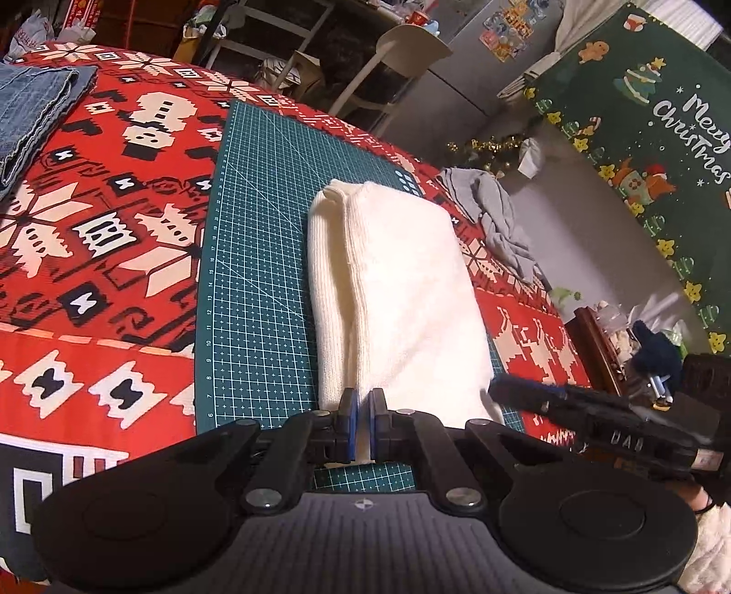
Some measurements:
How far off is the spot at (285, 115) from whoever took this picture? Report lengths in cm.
Its depth is about 38.8 cm.
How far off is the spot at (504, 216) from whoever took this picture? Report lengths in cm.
Its depth is about 59.1 cm.
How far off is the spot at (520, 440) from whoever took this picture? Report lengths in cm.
Its depth is about 8.5 cm.
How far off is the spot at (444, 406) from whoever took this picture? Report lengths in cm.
Its depth is about 18.9 cm.
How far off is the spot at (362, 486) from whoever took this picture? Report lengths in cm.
Its depth is about 17.5 cm.
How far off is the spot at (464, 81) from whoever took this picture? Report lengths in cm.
Its depth is about 130.4 cm.
